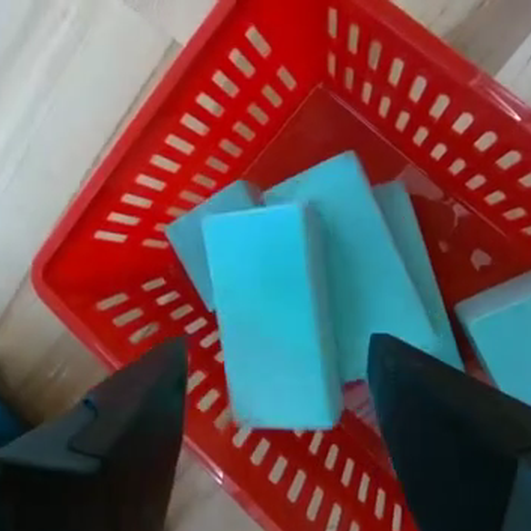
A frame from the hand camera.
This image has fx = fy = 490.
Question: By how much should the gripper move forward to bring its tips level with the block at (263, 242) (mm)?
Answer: Approximately 15 mm.

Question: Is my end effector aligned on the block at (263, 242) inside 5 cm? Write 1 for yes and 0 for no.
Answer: 1

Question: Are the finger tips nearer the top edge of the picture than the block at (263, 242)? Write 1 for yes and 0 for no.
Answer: 0.

